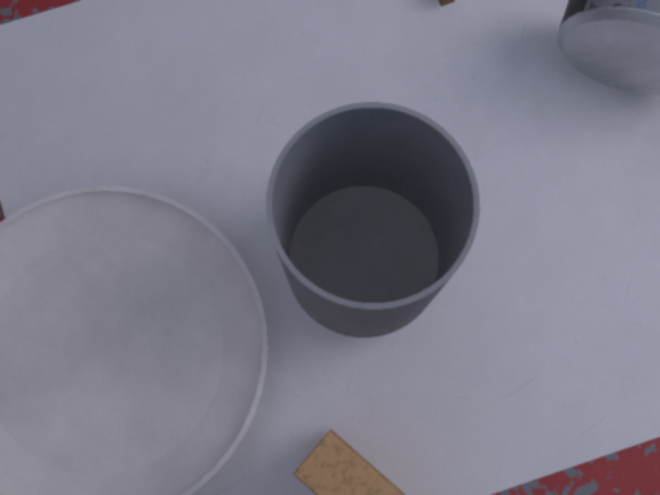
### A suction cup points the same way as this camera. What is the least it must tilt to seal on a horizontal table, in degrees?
12°

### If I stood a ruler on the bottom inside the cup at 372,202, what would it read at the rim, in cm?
12.2 centimeters

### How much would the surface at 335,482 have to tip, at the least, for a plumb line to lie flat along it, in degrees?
90°

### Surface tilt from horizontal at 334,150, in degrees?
90°

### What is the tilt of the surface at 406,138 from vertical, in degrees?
0°

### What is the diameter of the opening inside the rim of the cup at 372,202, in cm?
8.5 centimeters

